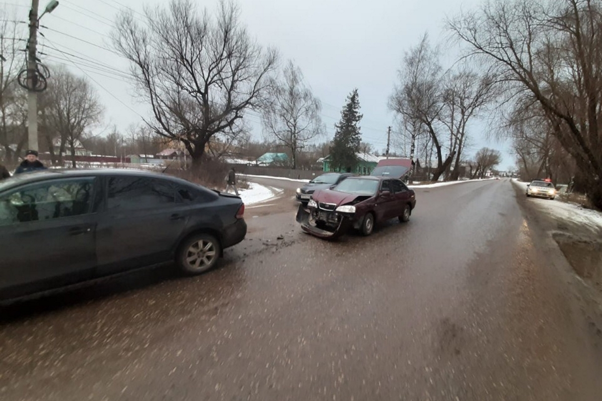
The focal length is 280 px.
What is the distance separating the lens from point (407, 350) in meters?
2.83

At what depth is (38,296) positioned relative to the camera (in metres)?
3.20

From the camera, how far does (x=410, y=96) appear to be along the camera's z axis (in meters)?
35.6

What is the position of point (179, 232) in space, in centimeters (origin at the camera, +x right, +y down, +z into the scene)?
(-182, 48, 419)

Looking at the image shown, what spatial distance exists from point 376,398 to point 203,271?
3.21m

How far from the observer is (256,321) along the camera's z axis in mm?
3250

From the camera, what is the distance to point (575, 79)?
13.9 metres

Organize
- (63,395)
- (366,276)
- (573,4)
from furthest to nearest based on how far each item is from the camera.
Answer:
1. (573,4)
2. (366,276)
3. (63,395)

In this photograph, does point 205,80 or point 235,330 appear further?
point 205,80

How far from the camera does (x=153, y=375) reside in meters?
2.39

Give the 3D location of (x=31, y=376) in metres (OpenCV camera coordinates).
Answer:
(-2.24, 1.47, 2.32)

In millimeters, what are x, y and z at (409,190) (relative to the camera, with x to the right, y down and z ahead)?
(3703, -351, 9523)

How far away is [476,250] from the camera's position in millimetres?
6512

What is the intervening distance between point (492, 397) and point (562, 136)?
19.2 meters

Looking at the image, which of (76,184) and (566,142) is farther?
(566,142)

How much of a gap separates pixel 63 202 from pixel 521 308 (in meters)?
6.15

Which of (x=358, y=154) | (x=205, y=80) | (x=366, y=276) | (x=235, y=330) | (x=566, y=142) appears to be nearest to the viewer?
(x=235, y=330)

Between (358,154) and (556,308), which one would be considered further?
(358,154)

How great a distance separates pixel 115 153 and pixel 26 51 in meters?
74.4

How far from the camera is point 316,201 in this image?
24.0ft

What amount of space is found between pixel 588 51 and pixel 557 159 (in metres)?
20.8

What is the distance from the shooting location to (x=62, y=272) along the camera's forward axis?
3.24 meters

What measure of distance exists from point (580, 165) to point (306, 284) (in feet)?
65.4
